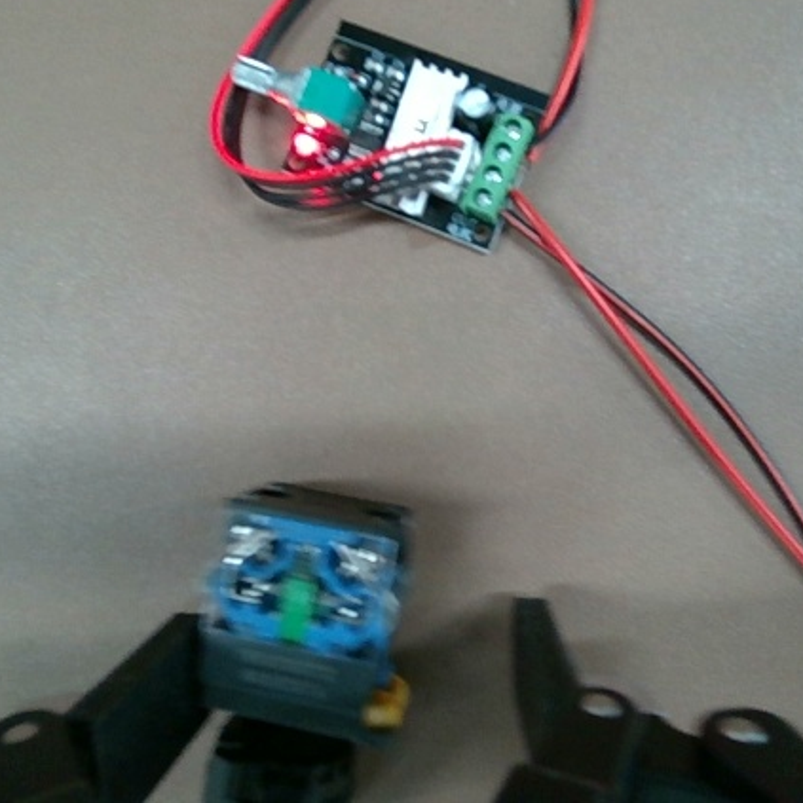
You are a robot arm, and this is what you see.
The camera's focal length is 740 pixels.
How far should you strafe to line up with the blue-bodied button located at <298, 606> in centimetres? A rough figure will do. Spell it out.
Left one centimetre.
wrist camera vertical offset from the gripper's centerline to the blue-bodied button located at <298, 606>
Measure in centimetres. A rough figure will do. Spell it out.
Up two centimetres.
